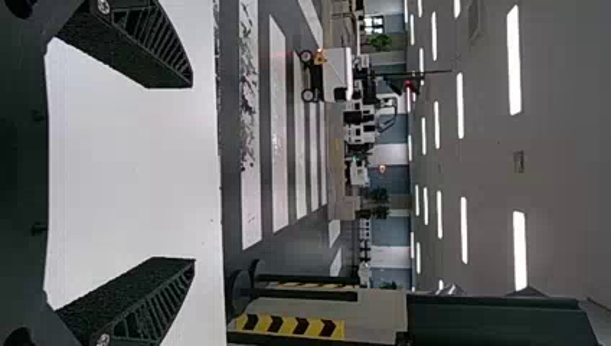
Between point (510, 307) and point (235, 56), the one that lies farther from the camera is point (235, 56).
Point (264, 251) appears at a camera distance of 2.9 metres.
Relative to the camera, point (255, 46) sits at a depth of 2.8 metres.
